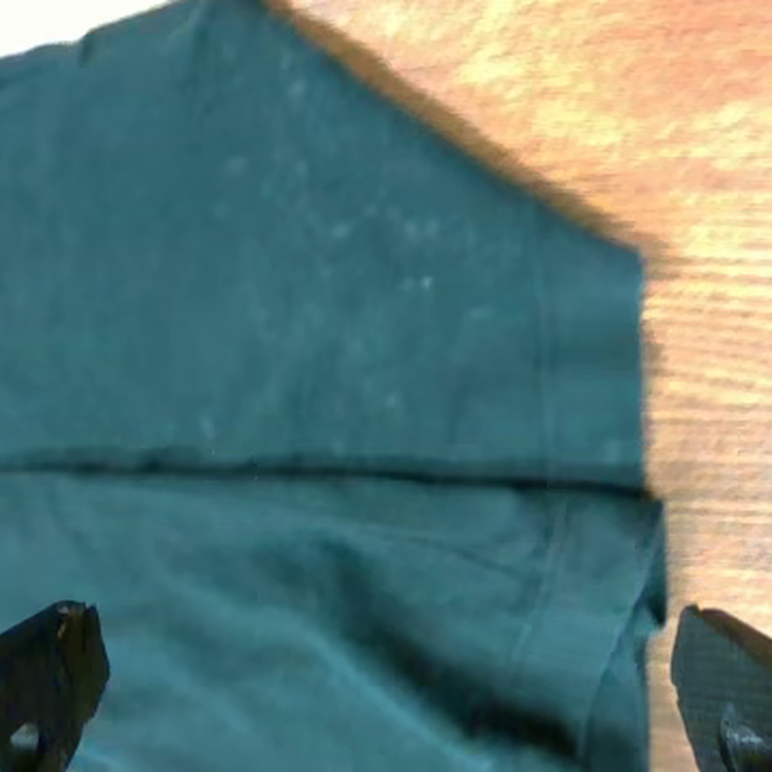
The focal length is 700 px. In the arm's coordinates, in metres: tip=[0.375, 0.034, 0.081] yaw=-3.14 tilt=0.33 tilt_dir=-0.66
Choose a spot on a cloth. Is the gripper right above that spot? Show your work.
Cloth: pixel (172, 361)
Where the gripper would land: (484, 438)
Error right in the picture ≈ -0.094 m
Error up in the picture ≈ 0.015 m
Picture right, in the arm's axes = (cos(yaw), sin(yaw)) = (cos(-3.14), sin(-3.14)) = (-1.000, -0.002)
Picture up, in the arm's axes = (-sin(yaw), cos(yaw)) = (0.002, -1.000)
Move = error right × picture right + error up × picture up = -0.094 × (-1.000, -0.002) + 0.015 × (0.002, -1.000) = (0.094, -0.015) m
Goal = tip + move = (0.375, 0.034) + (0.094, -0.015) = (0.469, 0.019) m
Length of the move = √(0.094² + (-0.015)²) = 0.095 m
Lined up (within 0.02 m)? 0.095 ≥ 0.02, so no
